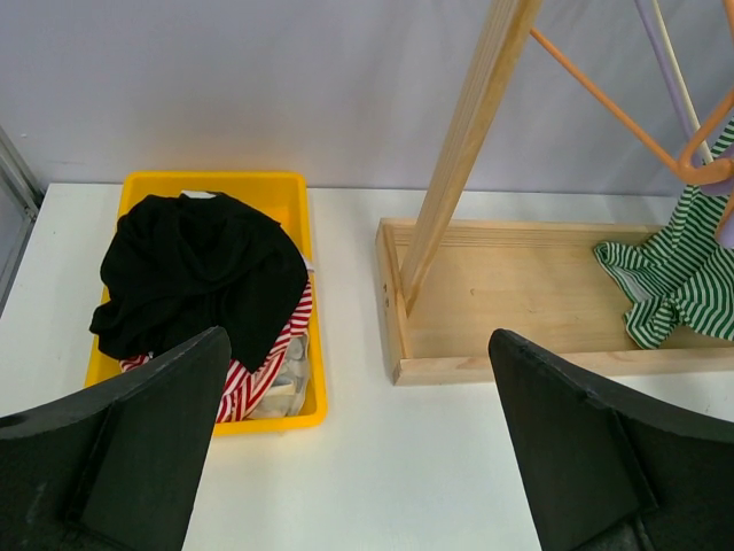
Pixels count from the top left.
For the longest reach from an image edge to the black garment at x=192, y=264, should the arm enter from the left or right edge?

right

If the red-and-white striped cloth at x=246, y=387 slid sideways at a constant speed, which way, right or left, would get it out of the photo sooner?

left

